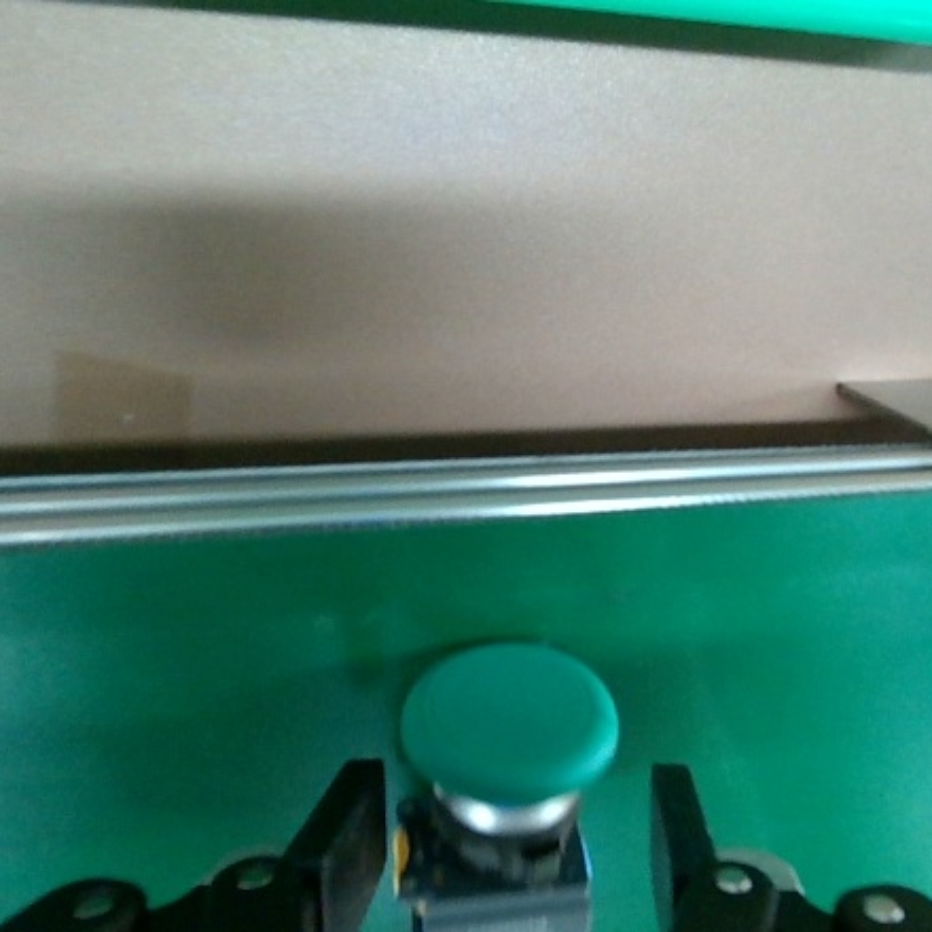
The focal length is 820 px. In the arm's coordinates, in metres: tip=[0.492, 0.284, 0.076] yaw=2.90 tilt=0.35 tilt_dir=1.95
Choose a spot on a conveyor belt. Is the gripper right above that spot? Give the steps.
Conveyor belt: pixel (848, 702)
Where the gripper would land: (523, 809)
Gap right in the image ≈ 0.078 m
Gap up in the image ≈ 0.004 m
Image right, in the arm's axes = (cos(yaw), sin(yaw)) = (cos(2.90), sin(2.90)) = (-0.971, 0.239)
Image up, in the arm's axes = (-sin(yaw), cos(yaw)) = (-0.239, -0.971)
Move = gap right · image right + gap up · image up = 0.078 · (-0.971, 0.239) + 0.004 · (-0.239, -0.971) = (-0.077, 0.015) m
New position = tip + move = (0.492, 0.284) + (-0.077, 0.015) = (0.415, 0.299) m
Distance to move = √((-0.077)² + 0.015²) = 0.078 m
Lined up (within 0.02 m)? 0.078 ≥ 0.02, so no
